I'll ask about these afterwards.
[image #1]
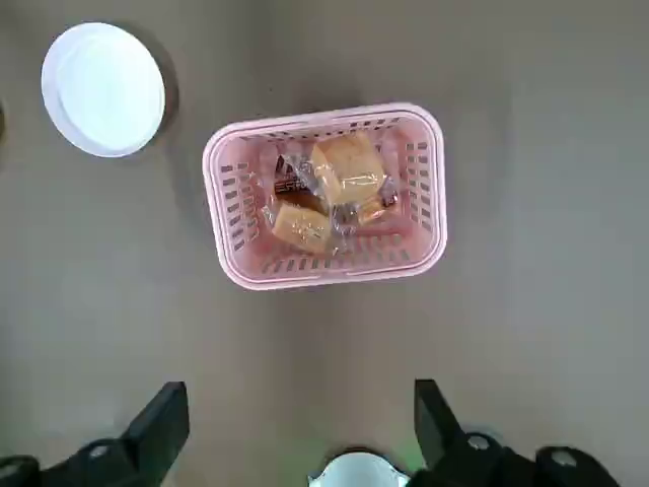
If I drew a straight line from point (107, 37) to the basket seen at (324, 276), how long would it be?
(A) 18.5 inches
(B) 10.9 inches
A
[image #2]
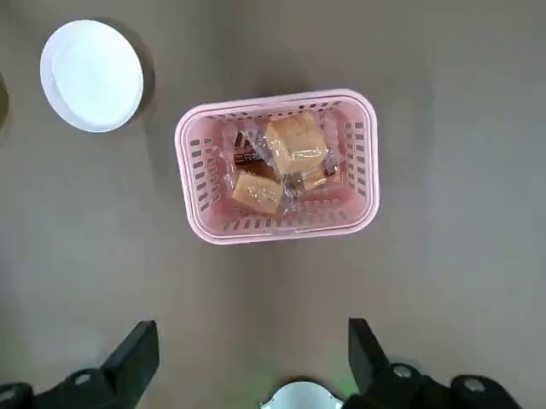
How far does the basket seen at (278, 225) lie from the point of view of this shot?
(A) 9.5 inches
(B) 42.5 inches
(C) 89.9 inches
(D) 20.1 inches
D
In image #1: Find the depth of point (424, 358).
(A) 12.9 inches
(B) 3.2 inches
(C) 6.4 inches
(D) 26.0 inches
D
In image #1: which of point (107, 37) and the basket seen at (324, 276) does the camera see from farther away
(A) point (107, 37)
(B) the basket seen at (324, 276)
A
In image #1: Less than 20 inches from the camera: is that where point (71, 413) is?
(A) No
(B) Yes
A
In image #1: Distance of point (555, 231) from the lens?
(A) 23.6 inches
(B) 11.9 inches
A
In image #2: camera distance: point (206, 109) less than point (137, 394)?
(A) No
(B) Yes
A
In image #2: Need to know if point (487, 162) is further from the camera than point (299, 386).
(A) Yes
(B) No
B
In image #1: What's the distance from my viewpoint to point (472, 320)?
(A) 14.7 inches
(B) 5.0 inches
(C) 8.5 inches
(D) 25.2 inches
D
